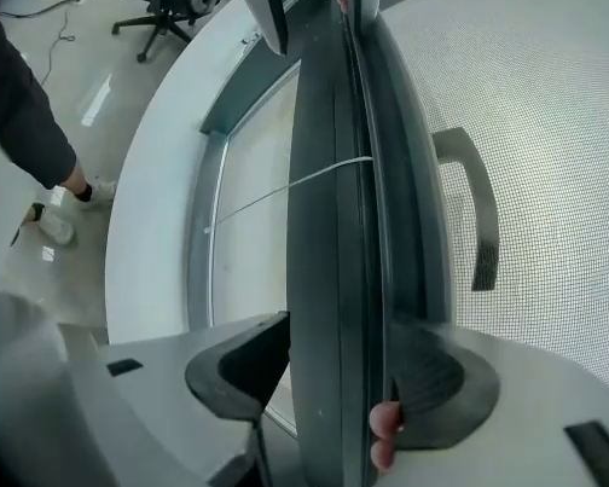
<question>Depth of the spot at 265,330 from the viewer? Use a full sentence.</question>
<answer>The z-distance from the camera to the spot at 265,330 is 8.9 cm.</answer>
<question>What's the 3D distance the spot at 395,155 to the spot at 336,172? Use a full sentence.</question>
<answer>The direct distance between the spot at 395,155 and the spot at 336,172 works out to 4.5 cm.</answer>
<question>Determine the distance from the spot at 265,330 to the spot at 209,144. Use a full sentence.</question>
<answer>The distance of the spot at 265,330 from the spot at 209,144 is about 80.6 cm.</answer>
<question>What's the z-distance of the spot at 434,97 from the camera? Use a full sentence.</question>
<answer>By my estimate, the spot at 434,97 is 12.5 cm from the camera.</answer>
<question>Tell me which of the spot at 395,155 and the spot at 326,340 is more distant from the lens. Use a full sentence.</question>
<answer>Checking the spot at 395,155 against the spot at 326,340, the farther from the camera turns out to be the spot at 326,340.</answer>
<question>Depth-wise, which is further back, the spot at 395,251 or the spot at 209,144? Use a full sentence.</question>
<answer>Of the spot at 395,251 and the spot at 209,144, the one with the larger depth is the spot at 209,144.</answer>
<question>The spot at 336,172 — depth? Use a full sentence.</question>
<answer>Seen from the camera, the spot at 336,172 lies at a depth of 12.9 cm.</answer>
